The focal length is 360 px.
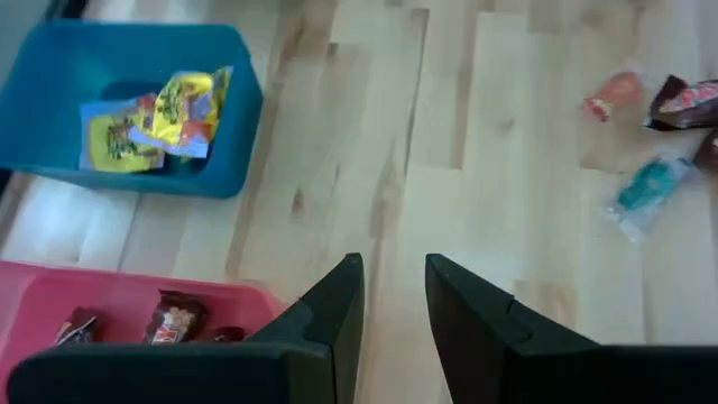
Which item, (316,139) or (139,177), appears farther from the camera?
(316,139)

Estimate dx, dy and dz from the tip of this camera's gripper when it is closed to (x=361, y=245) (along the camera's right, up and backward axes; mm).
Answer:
(-10, -12, -172)

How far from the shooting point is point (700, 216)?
258mm

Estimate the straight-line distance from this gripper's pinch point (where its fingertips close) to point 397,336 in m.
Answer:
0.17

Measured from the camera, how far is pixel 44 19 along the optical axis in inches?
14.10

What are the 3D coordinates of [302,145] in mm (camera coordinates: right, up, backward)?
(-51, 51, -310)

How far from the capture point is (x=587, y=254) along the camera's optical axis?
261 mm

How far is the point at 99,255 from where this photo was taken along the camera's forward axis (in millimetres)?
304

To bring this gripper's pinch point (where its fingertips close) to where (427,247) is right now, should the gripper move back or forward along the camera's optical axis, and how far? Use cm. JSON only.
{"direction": "forward", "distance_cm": 16.6}

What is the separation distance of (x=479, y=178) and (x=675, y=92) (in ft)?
0.50

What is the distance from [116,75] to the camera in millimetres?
340

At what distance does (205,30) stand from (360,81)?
5.07 inches

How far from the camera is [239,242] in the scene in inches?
11.55

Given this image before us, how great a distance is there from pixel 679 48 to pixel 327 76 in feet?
0.96

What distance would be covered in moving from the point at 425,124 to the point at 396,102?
32 millimetres

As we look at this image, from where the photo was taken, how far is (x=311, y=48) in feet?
1.10

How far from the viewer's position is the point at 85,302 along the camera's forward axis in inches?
11.49

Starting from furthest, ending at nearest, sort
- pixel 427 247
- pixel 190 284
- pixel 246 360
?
pixel 427 247
pixel 190 284
pixel 246 360

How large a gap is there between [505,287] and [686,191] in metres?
0.15

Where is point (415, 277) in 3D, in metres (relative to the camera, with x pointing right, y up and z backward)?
(0.040, -0.054, -0.270)

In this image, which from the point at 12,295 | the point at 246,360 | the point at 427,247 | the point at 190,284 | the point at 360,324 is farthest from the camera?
the point at 12,295

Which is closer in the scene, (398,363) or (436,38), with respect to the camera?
(398,363)

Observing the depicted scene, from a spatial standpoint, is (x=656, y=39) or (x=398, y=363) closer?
(x=398, y=363)

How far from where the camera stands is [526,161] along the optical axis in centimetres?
28.4

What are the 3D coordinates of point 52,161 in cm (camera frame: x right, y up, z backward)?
(-26.3, 3.8, -30.5)

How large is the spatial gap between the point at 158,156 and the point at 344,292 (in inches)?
11.63

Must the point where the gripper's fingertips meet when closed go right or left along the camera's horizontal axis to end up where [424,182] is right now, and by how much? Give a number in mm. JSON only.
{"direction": "right", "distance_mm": 40}
